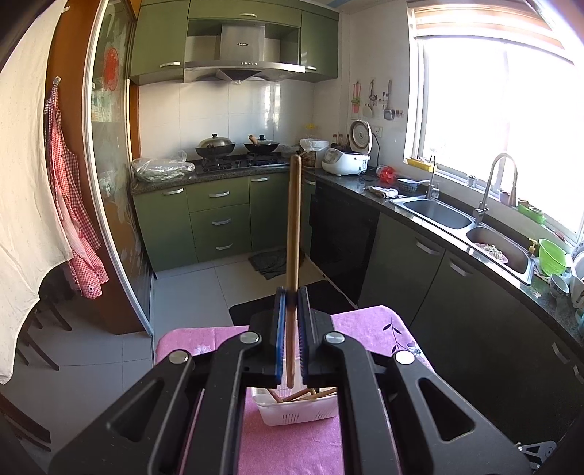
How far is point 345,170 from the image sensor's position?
144.7 centimetres

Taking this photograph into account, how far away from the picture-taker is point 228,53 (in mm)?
1257

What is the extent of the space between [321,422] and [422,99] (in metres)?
1.861

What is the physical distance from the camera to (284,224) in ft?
6.389

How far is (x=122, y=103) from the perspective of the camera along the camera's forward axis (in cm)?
101.2

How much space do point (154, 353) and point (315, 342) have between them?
1431 millimetres

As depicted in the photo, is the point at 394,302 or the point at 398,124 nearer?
the point at 394,302

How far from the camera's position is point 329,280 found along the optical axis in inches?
67.23

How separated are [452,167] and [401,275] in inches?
35.07

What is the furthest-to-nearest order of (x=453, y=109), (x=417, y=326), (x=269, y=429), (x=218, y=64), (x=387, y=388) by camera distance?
(x=218, y=64) → (x=453, y=109) → (x=417, y=326) → (x=269, y=429) → (x=387, y=388)

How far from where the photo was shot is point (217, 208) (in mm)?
1610

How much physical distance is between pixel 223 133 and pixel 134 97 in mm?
930

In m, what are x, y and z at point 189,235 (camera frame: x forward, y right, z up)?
(1.608, -0.773, 0.033)

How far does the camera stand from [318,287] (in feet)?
5.399

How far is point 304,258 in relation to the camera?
6.540 feet

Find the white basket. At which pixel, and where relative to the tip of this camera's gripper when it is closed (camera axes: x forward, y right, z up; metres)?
(292, 415), offset (0.115, 0.004, -0.213)

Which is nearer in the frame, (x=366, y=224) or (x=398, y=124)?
(x=366, y=224)

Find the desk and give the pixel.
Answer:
(369, 322)

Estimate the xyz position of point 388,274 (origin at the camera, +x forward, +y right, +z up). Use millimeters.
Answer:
(1077, 509, -180)
